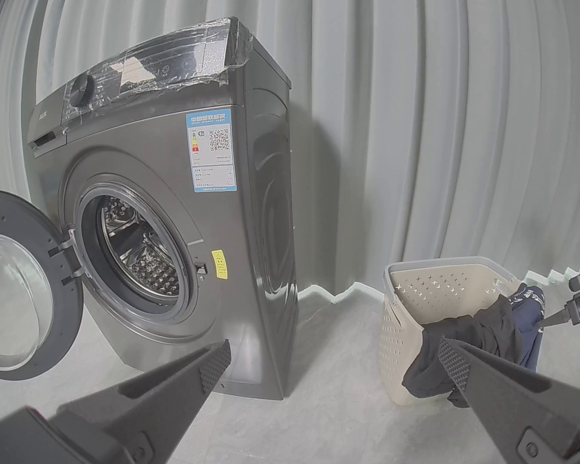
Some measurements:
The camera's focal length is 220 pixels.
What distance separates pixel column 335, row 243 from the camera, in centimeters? 86.3 centimeters
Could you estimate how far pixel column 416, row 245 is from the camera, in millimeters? 857 millimeters
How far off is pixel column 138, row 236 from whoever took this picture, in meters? 0.713 meters
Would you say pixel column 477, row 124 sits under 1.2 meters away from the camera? yes
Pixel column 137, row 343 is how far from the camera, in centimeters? 54.8 centimeters
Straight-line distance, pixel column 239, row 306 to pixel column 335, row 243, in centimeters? 54.4 centimeters
